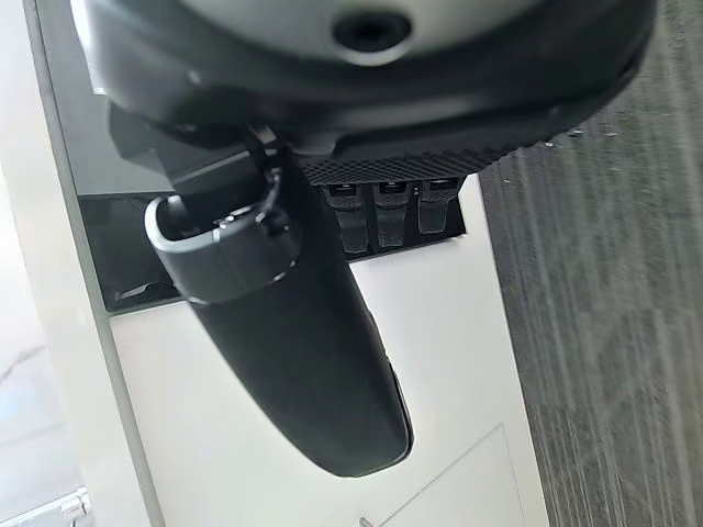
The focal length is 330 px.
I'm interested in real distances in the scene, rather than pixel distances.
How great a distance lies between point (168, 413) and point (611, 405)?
0.70 metres

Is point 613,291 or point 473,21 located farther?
point 613,291

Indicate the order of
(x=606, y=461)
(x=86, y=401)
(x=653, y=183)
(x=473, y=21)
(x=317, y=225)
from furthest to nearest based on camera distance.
(x=606, y=461) > (x=653, y=183) > (x=86, y=401) > (x=317, y=225) > (x=473, y=21)

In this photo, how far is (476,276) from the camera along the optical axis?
64.2 centimetres

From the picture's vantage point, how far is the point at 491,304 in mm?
656

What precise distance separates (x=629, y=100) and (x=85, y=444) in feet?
2.60

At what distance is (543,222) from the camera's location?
62.5 cm

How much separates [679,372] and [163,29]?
2.352 feet

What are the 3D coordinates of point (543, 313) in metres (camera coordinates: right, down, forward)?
(0.375, 0.075, 0.654)

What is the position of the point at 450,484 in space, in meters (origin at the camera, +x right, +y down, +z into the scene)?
(0.158, 0.339, 0.536)

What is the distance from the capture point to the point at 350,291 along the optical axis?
0.226ft

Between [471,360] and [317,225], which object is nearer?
[317,225]

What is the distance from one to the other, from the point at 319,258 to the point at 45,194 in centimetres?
35.1

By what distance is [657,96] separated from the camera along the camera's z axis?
46.6 cm

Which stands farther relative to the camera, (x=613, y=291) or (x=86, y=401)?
(x=613, y=291)

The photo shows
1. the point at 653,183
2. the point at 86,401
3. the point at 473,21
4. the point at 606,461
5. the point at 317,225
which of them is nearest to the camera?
the point at 473,21

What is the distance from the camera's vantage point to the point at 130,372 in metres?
0.33

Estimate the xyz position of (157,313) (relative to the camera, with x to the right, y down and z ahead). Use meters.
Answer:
(-0.205, 0.040, 0.344)

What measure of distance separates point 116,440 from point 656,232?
0.73m

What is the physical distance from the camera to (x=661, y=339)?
1.680ft

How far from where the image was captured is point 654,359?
1.719 feet

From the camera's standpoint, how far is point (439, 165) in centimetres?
7.6

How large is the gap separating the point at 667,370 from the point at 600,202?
28.3 centimetres
